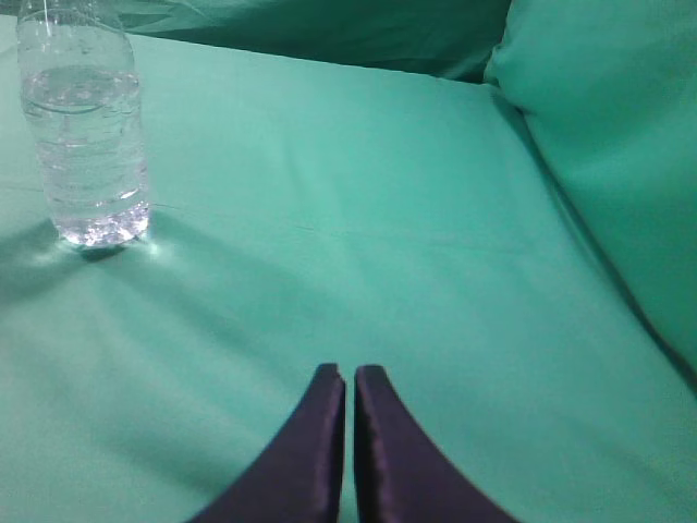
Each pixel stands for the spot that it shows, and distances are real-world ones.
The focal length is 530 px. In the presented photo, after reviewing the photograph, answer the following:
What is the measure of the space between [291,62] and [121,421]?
18.98 inches

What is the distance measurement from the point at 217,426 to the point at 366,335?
0.093 m

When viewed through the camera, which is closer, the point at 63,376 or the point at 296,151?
the point at 63,376

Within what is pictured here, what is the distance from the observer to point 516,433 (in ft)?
0.843

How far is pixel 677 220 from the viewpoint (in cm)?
29.2

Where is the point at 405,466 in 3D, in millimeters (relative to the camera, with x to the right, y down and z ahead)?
(8, 32, 77)

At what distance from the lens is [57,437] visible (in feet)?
0.771

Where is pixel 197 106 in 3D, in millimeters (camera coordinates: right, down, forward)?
(-147, -130, 514)

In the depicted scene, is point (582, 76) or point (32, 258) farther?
point (582, 76)

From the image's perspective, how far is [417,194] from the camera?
42.3cm

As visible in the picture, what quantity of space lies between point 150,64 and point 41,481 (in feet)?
1.559

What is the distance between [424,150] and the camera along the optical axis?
1.584ft

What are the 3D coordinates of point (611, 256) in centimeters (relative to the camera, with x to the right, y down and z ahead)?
(17.1, 0.9, 35.4)

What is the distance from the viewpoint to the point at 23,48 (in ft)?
0.830

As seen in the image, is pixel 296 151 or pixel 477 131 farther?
pixel 477 131

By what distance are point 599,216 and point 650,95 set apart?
0.083 m

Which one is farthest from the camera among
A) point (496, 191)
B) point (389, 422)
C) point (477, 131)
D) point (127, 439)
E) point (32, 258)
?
point (477, 131)

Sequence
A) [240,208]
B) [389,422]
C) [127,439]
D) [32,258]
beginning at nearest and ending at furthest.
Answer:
[389,422] < [127,439] < [32,258] < [240,208]

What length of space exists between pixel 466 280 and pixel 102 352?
0.704ft

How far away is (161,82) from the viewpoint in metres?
0.550

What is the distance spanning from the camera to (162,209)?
375 millimetres

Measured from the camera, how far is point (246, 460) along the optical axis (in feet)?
0.768

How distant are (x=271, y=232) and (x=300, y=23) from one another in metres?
0.398
